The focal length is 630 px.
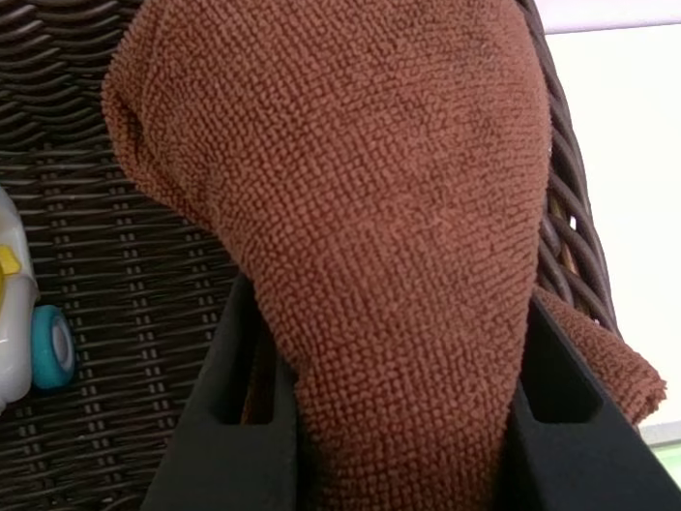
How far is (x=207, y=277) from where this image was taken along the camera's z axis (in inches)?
8.56

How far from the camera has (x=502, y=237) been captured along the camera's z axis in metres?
0.080

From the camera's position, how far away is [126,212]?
218 millimetres

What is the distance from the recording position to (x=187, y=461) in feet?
0.233

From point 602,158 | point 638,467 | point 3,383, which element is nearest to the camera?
point 638,467

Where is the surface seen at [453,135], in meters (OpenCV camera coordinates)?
(0.014, -0.015, 0.080)

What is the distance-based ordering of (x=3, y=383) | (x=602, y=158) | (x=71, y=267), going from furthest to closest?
(x=602, y=158) → (x=71, y=267) → (x=3, y=383)

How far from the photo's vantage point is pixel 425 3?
83mm

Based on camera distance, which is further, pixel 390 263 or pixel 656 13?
pixel 656 13

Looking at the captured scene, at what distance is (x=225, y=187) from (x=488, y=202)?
0.111 feet

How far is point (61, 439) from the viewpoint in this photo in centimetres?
20.0

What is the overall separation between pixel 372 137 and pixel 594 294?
7.9 cm

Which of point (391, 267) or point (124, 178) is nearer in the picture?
point (391, 267)

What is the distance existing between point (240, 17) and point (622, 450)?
0.071m

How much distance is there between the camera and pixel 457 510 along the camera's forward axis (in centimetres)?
7.4

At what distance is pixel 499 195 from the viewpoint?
8.1 cm

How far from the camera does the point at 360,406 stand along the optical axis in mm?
73

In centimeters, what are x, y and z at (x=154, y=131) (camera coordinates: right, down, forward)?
(-2.8, -1.9, 9.2)

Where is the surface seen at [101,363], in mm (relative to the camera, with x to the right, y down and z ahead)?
(-81, 36, 207)

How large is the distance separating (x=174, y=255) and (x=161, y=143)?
130 mm

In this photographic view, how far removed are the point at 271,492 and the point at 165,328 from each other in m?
0.155

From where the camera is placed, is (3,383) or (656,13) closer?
(3,383)

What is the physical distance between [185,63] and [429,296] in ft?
0.146
